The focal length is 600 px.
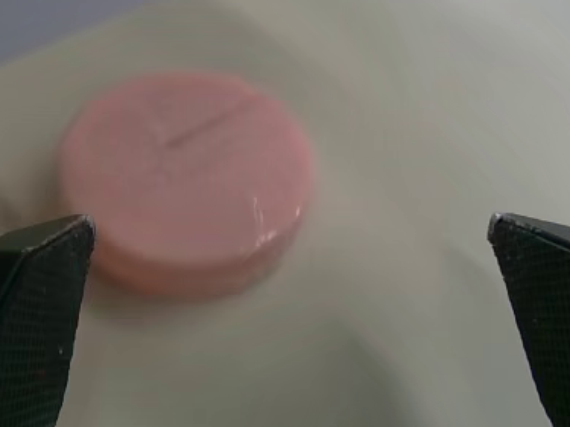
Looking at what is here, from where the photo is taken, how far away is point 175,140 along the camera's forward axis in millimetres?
131

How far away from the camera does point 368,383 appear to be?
0.117m

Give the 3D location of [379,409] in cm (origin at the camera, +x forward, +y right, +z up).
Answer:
(11.5, 1.7, -3.6)

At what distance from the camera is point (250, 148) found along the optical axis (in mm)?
133

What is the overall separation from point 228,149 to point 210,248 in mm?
25

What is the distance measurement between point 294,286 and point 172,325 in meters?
0.027

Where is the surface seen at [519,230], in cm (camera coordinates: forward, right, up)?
(9.5, 3.6, -0.2)

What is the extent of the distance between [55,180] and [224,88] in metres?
0.045

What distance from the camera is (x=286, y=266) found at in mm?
130

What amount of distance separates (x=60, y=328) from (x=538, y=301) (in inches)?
2.67

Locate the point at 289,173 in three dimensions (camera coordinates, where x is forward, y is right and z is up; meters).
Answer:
(0.132, 0.001, 0.009)

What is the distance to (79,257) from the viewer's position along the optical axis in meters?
0.092

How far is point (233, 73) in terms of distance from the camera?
0.161 meters

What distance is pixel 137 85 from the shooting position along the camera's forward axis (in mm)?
137

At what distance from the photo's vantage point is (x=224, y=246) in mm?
119

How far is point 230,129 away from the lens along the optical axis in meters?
0.135
